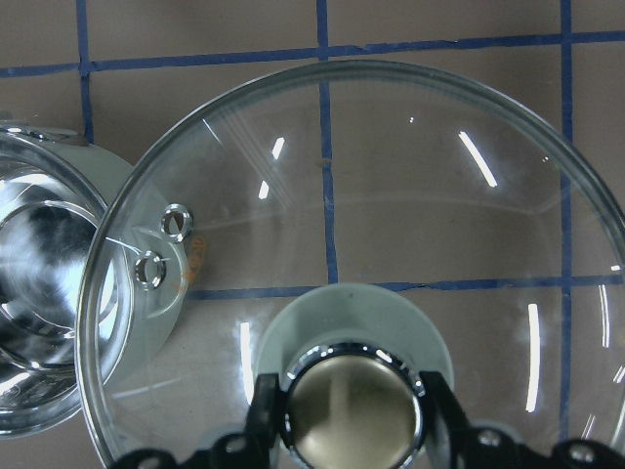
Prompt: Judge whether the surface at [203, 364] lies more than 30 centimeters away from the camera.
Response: Yes

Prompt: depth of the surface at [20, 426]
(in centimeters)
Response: 35.9 centimeters

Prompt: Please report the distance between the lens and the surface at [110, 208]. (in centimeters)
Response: 19.4 centimeters

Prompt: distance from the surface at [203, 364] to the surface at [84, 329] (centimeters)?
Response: 22.4 centimeters

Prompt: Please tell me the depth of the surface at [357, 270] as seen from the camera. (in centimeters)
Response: 46.2 centimeters

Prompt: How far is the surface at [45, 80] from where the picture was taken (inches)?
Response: 18.1 inches

